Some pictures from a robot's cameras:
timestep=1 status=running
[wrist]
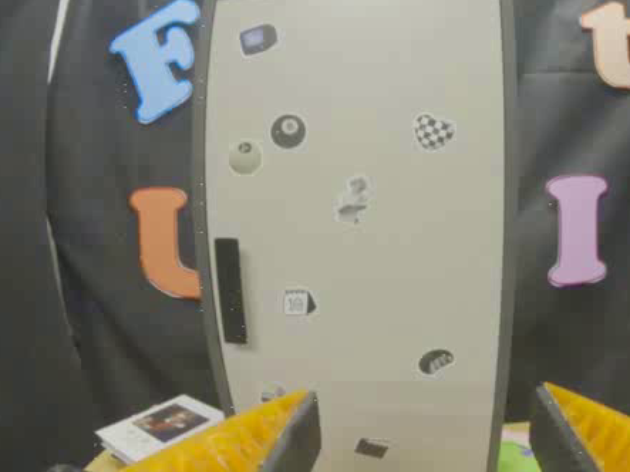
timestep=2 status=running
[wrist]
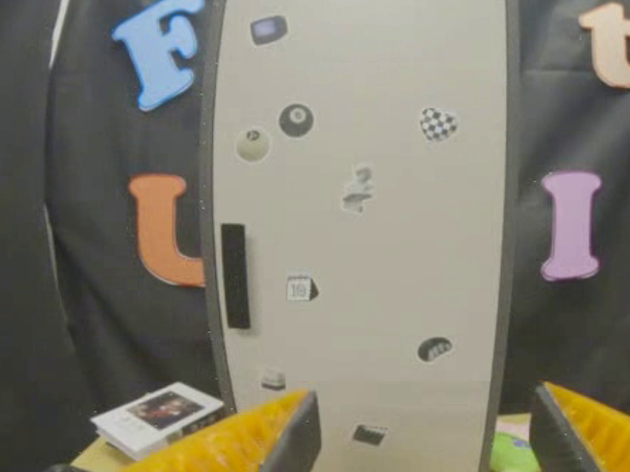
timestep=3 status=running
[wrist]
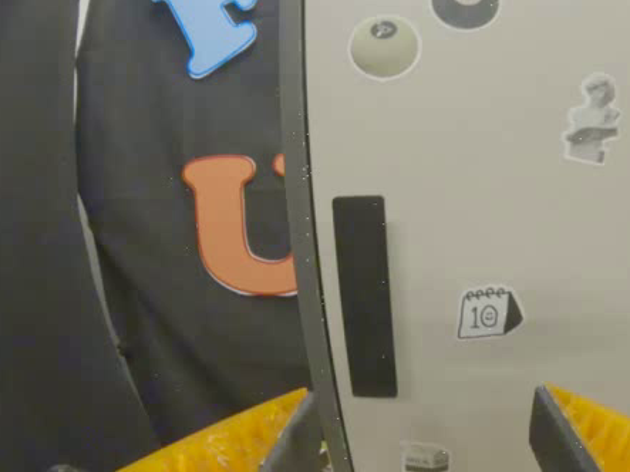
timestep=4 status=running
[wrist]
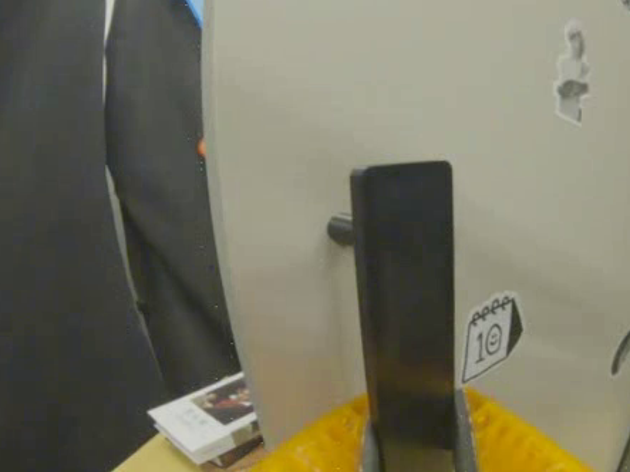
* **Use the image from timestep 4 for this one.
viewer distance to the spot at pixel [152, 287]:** 39 inches
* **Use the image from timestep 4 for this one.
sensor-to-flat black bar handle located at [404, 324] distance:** 5 inches
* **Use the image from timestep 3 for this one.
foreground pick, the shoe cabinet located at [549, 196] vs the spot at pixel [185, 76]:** the shoe cabinet located at [549, 196]
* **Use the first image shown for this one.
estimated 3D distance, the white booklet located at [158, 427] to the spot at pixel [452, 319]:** 28 inches
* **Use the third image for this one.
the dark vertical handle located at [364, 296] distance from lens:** 12 inches
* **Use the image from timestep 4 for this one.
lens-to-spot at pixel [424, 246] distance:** 5 inches
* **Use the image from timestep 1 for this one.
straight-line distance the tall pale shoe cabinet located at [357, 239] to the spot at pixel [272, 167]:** 5 inches
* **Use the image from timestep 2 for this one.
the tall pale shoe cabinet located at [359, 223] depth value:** 21 inches
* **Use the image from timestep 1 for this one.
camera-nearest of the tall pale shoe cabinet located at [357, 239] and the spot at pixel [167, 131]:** the tall pale shoe cabinet located at [357, 239]
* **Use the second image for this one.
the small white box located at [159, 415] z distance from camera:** 35 inches
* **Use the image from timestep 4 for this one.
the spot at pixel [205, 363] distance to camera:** 39 inches
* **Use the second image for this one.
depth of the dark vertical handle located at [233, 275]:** 22 inches
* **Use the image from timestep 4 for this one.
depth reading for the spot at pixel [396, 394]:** 5 inches
